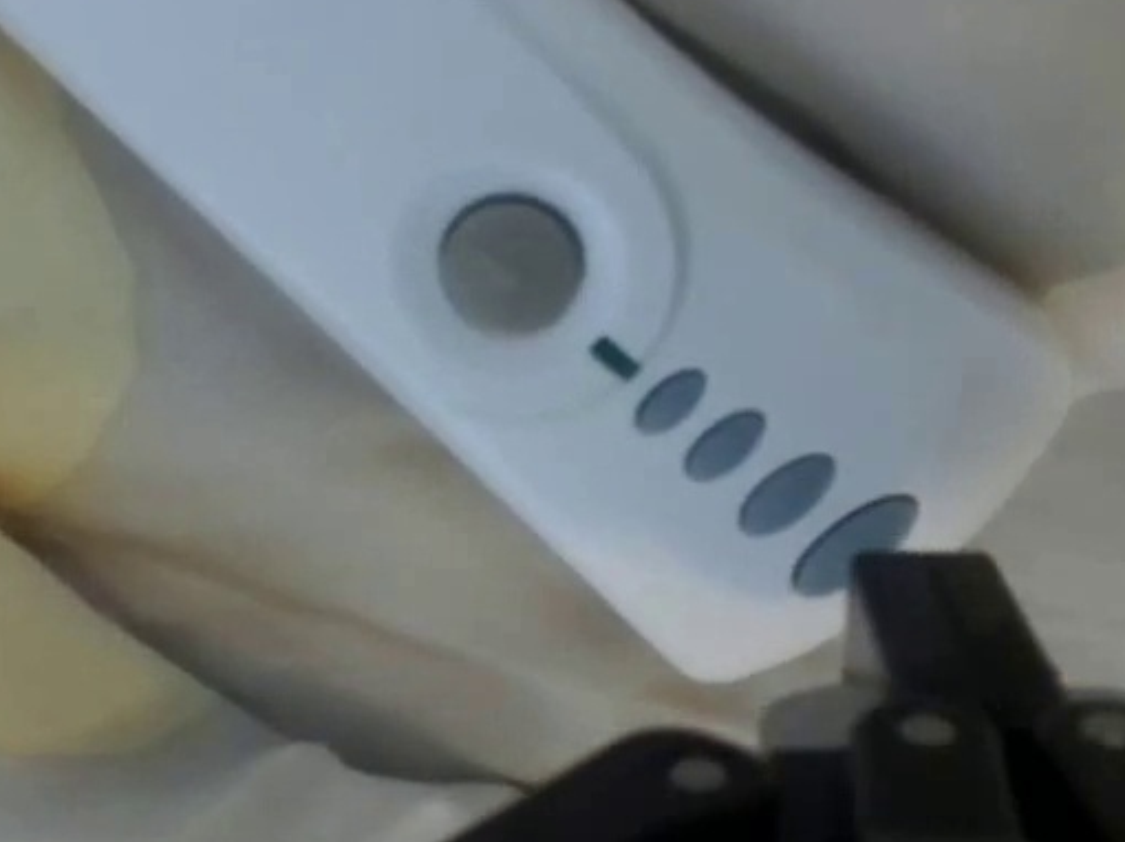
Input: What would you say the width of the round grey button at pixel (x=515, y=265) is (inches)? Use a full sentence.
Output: The round grey button at pixel (x=515, y=265) measures 0.6 inches across.
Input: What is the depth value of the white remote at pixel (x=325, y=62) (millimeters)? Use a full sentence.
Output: From where the picture was taken, the white remote at pixel (x=325, y=62) is about 158 millimeters away.
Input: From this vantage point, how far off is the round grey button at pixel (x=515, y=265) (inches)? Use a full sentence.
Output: The camera is separated from the round grey button at pixel (x=515, y=265) by 6.5 inches.
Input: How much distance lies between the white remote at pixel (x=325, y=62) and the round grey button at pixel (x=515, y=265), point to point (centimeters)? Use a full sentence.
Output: The distance separating the white remote at pixel (x=325, y=62) and the round grey button at pixel (x=515, y=265) is roughly 2.7 centimeters.
